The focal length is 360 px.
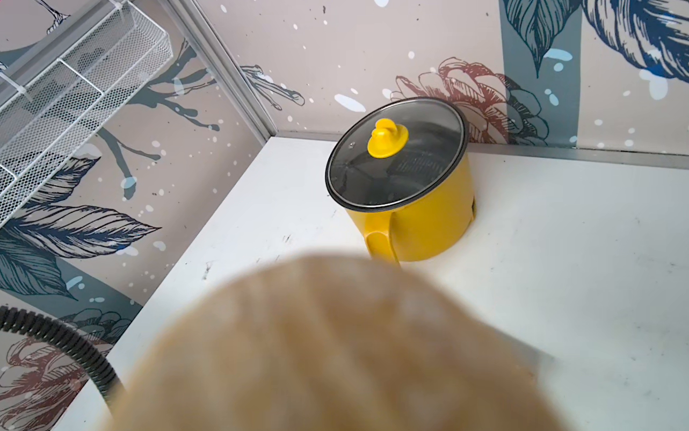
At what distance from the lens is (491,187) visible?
1.640 ft

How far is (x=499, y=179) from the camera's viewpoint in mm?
503

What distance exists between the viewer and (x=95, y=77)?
596 millimetres

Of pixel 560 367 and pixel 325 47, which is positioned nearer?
pixel 560 367

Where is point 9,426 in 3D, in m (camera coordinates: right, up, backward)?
(-0.592, -0.348, -0.596)

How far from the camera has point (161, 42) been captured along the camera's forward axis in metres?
0.618

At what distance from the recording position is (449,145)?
1.313 ft

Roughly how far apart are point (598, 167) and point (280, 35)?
0.528 metres

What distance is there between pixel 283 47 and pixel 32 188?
45.2 centimetres

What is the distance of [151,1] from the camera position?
0.667m

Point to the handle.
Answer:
(325, 420)

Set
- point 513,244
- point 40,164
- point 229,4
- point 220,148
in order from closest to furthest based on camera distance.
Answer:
point 513,244 < point 40,164 < point 229,4 < point 220,148

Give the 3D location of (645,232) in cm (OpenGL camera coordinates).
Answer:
(31.3, -1.9, -38.4)

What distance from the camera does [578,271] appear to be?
38.8 cm

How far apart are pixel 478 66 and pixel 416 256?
0.255 metres

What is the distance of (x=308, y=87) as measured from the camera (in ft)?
2.373

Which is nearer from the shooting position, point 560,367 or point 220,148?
point 560,367

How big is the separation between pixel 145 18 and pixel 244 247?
38.3 cm
